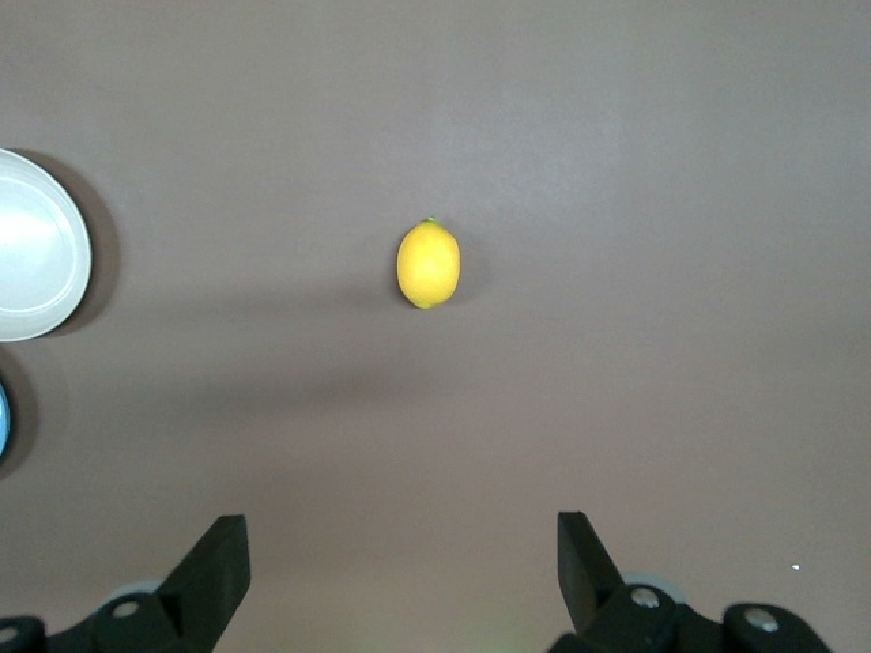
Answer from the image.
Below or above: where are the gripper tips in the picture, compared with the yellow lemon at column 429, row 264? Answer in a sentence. In the picture, the gripper tips are below the yellow lemon at column 429, row 264.
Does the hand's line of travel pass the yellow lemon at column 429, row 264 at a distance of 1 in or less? No.
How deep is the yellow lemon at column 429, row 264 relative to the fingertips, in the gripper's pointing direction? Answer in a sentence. Looking down the gripper's axis, the fingertips are behind the yellow lemon at column 429, row 264 by 0.361 m.
